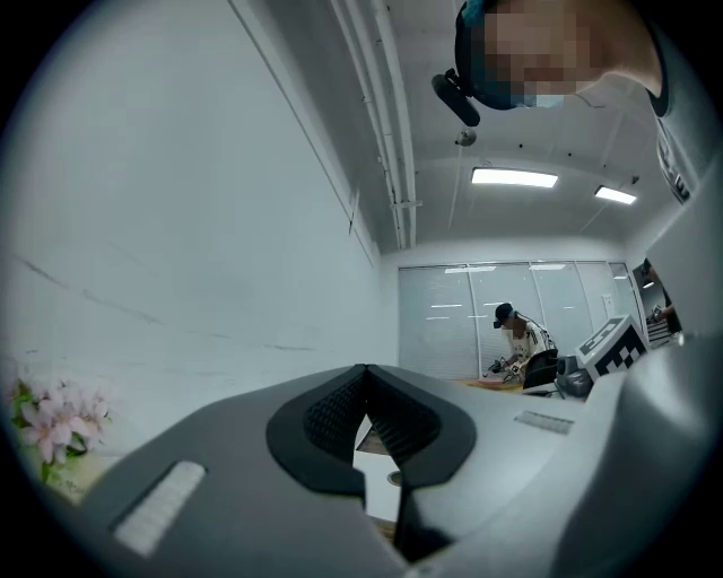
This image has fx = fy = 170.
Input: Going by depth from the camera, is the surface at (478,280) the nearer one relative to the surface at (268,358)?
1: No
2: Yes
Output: 1: No
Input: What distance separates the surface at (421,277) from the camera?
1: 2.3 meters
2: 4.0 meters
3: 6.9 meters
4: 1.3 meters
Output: 1: 2.3 meters
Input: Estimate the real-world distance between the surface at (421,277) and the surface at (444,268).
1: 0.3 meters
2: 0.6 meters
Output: 1: 0.3 meters
